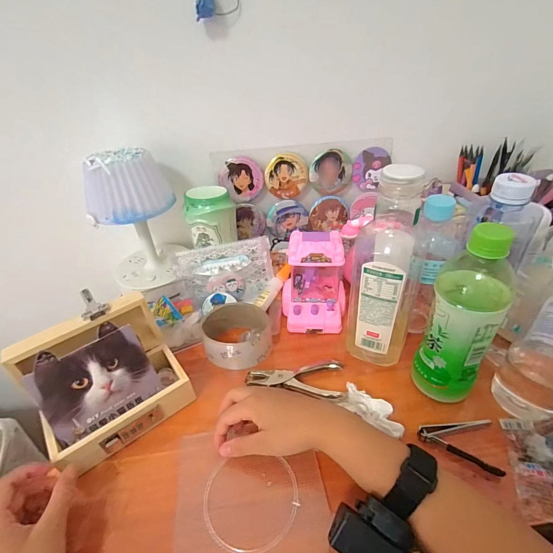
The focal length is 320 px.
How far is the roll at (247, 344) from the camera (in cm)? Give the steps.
Edge pixels: (202, 336), (272, 336)
Actual size parallel to the image plane ≈ 9.7 cm
Size in pixels = 272 − 202 = 70 px
Distance = focal length × actual size ÷ size in pixels = 320 × 9.7 ÷ 70 = 44.3 cm
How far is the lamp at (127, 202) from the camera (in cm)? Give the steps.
Edge pixels: (118, 149), (151, 290)
Actual size parallel to the image plane ≈ 21.6 cm
Size in pixels = √((151 − 118)² + (290 − 149)²) = 145 px
Distance = focal length × actual size ÷ size in pixels = 320 × 21.6 ÷ 145 = 47.7 cm
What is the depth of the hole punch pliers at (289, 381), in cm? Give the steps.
Edge pixels: (254, 370), (340, 369)
Actual size parallel to the image plane ≈ 11.1 cm
Size in pixels = √((340 − 254)² + (370 − 369)²) = 86 px
Distance = focal length × actual size ÷ size in pixels = 320 × 11.1 ÷ 86 = 41.3 cm
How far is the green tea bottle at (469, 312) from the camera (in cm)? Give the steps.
Edge pixels: (504, 224), (426, 395)
Actual size parallel to the image plane ≈ 19.7 cm
Size in pixels = √((504 − 426)² + (395 − 224)²) = 188 px
Distance = focal length × actual size ÷ size in pixels = 320 × 19.7 ÷ 188 = 33.5 cm
